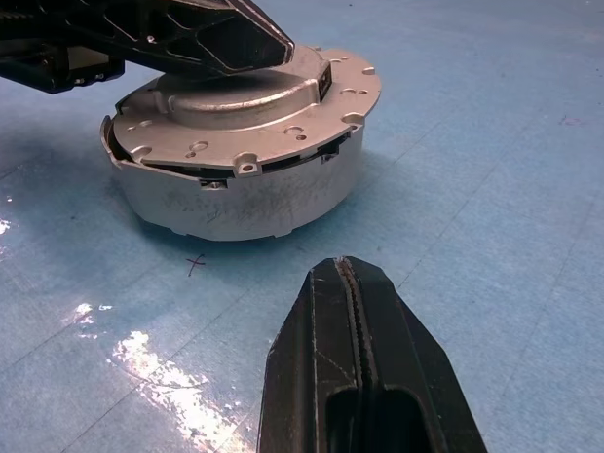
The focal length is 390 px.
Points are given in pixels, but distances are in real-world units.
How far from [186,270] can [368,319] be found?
0.080 m

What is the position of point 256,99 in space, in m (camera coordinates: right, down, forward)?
(-0.014, -0.039, 0.117)

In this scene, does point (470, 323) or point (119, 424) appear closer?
point (119, 424)

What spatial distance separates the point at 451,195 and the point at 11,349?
161 millimetres

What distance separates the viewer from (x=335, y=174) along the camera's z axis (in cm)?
12.5

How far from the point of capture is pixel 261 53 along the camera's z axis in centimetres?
11.5

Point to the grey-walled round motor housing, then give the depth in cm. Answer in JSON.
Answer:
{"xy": [252, 193], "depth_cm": 11.2}

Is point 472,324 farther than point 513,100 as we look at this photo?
No

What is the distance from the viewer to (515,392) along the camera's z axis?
0.100 m

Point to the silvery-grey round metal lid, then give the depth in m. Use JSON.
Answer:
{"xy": [244, 109], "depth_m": 0.117}

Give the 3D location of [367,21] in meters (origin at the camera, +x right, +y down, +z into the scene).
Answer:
(0.056, -0.176, 0.330)

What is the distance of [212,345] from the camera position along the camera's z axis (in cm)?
11.0

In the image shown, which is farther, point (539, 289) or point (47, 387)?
point (539, 289)

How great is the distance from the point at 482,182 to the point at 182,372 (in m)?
0.137

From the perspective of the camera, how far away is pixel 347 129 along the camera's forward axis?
11.6cm

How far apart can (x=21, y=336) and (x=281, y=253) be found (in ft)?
0.273

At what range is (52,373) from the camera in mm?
104

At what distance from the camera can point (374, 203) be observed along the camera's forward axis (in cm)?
15.5

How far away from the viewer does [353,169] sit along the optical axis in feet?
0.434
